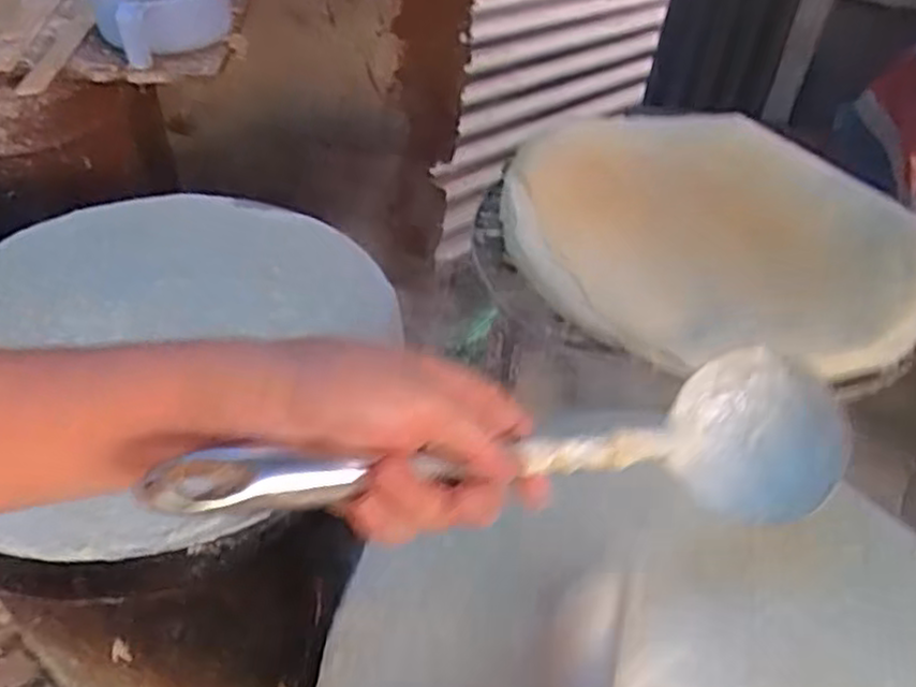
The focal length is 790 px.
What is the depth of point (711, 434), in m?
0.328
